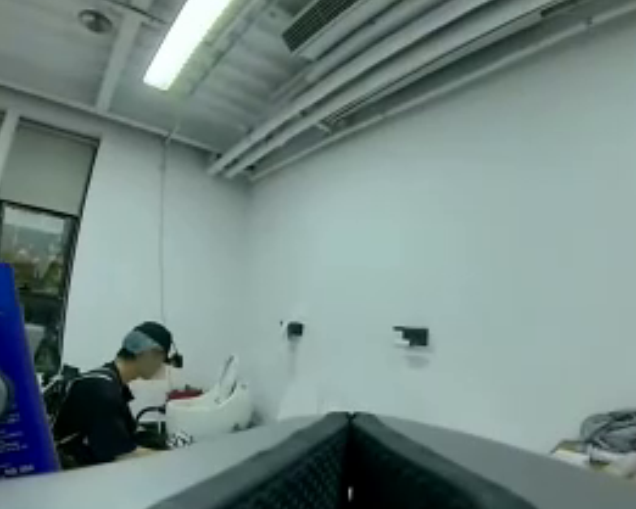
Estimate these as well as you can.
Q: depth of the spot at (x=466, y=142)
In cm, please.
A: Approximately 182.7 cm.
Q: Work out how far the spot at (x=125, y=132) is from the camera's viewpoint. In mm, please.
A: Approximately 3180 mm.
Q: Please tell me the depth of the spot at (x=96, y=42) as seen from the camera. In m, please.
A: Approximately 2.236 m.
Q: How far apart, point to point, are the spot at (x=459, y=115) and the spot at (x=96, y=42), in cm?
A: Approximately 254.1 cm.
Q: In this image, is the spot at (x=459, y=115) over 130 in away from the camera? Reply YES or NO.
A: NO.
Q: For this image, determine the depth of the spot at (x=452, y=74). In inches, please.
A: Approximately 74.9 in.
